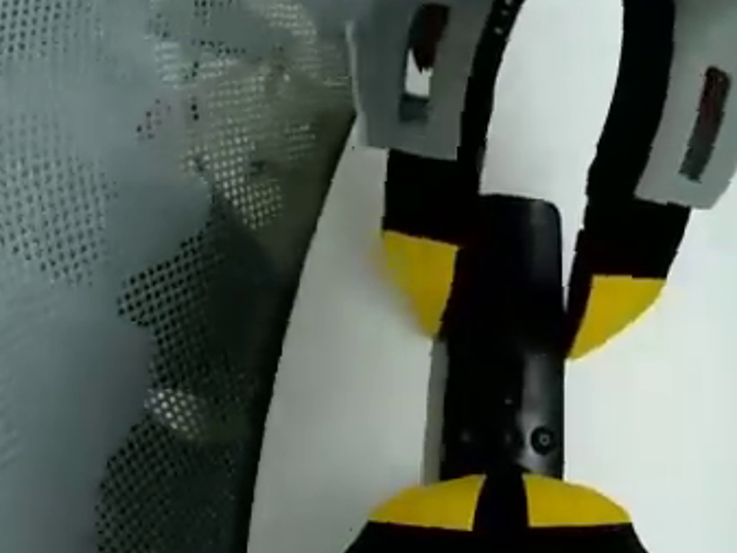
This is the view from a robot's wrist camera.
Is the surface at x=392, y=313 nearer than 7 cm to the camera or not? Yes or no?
no

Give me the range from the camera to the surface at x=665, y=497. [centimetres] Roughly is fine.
about 13 cm

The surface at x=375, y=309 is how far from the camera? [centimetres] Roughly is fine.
about 17 cm

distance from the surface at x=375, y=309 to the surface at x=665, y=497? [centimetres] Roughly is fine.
about 13 cm

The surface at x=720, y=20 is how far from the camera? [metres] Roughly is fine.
about 0.06 m

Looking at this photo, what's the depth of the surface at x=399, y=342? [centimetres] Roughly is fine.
about 16 cm

